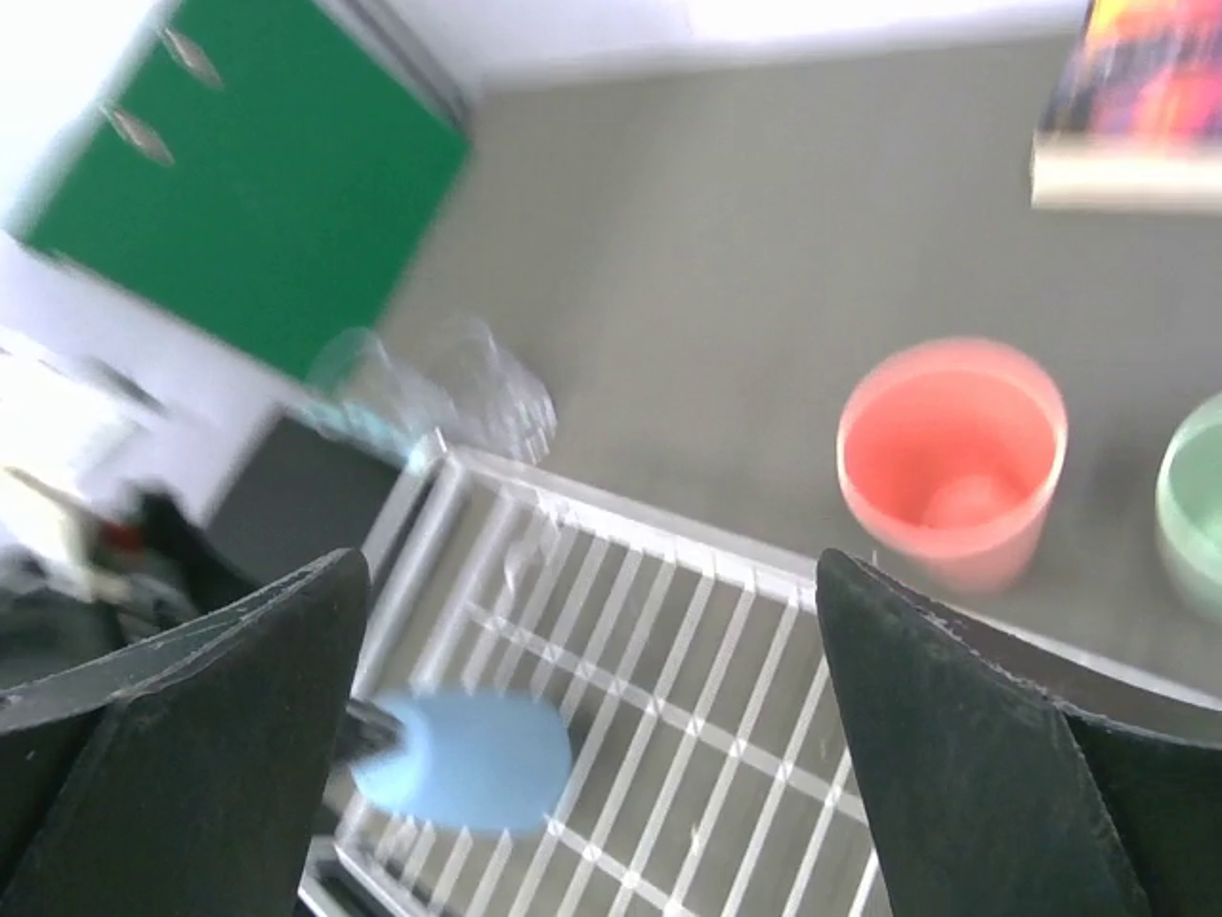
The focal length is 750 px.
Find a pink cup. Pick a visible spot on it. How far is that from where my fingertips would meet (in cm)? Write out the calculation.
Where the fingertips would meet: pixel (592, 566), depth ≈ 14.9 cm
Pink cup: pixel (951, 430), depth ≈ 37.0 cm
Ahead = object depth − fingertip depth = 37.0 − 14.9 = 22.1 cm
Right of the fingertips ≈ 17.3 cm
Down from the fingertips ≈ -3.7 cm
Distance = √(ahead² + right² + down²) = √(22.1² + 17.3² + (-3.7)²) = 28.3 cm
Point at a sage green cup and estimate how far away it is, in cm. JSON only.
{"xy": [1190, 558], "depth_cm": 29.1}
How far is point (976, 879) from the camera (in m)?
0.087
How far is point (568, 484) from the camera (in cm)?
56.0
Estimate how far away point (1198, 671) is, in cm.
33.7
